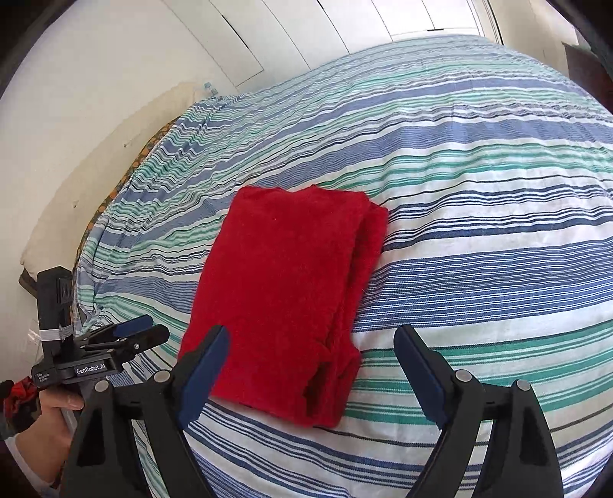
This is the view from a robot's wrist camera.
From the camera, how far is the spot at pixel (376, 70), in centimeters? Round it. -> 50
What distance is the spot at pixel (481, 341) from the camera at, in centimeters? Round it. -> 11
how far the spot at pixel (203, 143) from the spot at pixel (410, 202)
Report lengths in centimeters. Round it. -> 107
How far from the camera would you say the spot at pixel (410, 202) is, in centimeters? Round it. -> 19
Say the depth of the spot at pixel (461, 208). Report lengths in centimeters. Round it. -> 16
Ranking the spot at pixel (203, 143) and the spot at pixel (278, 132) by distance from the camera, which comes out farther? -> spot at pixel (203, 143)
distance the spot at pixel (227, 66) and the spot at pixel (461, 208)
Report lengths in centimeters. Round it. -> 259
